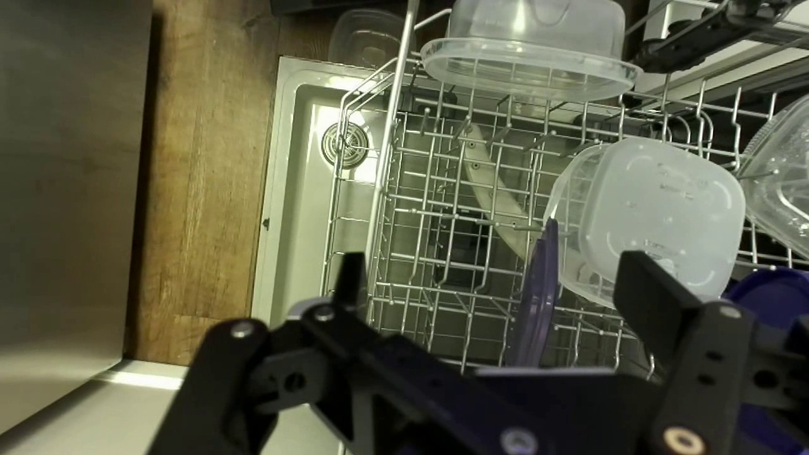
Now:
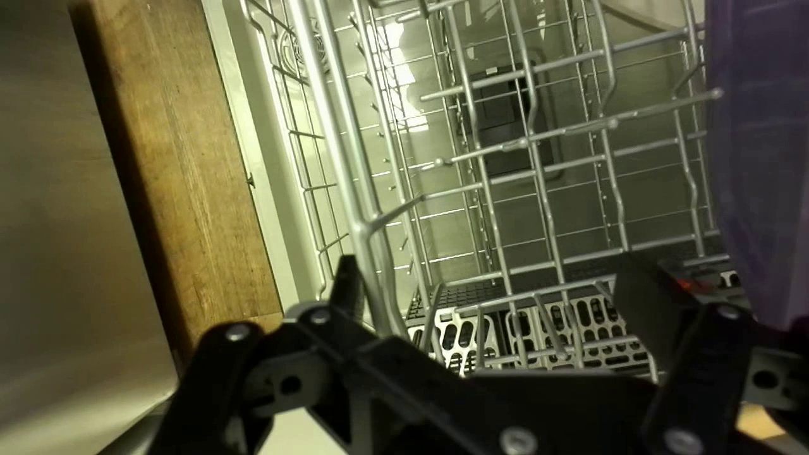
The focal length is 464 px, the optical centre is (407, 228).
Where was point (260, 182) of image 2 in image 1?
[273, 226]
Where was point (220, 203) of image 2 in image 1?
[213, 215]
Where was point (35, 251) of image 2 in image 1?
[66, 220]
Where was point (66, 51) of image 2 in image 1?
[138, 57]
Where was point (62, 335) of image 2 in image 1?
[59, 295]
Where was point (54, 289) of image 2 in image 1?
[67, 254]
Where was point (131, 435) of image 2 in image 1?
[69, 393]
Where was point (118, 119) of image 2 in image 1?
[149, 116]
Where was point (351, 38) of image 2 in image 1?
[379, 152]
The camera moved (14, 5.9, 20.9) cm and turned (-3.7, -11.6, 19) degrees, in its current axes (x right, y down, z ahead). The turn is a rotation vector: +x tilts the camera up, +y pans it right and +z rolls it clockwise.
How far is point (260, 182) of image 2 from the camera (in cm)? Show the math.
In image 1: (273, 226)
Lens distortion: small
Without the rotation = (273, 226) rotated by (3.7, 11.6, -19) degrees = (370, 224)
Shift in x = 370 - 260 = 110 px
Pixels from centre = 370 - 407 = -37 px
Depth = (focal length × move right - pixels from centre × move ahead) / shift = (464 × 14 - (-37) × 20.9) / 110 = (6496 - (-773.3)) / 110 = 7269.3 / 110 = 66.1 cm
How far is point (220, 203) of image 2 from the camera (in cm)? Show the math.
In image 1: (213, 215)
Lens distortion: small
Without the rotation = (213, 215) rotated by (3.7, 11.6, -19) degrees = (316, 232)
Shift in x = 316 - 220 = 96 px
Pixels from centre = 316 - 407 = -91 px
Depth = (focal length × move right - pixels from centre × move ahead) / shift = (464 × 14 - (-91) × 20.9) / 96 = (6496 - (-1901.9)) / 96 = 8397.9 / 96 = 87.5 cm
